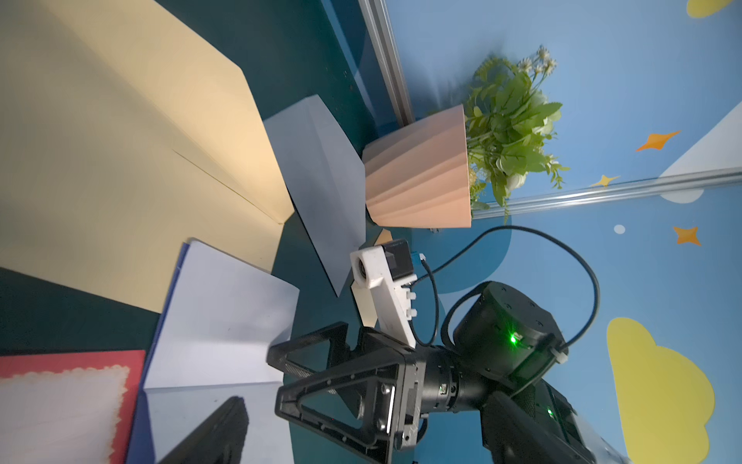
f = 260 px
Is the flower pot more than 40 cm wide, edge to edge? No
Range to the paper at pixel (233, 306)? 20.0 cm
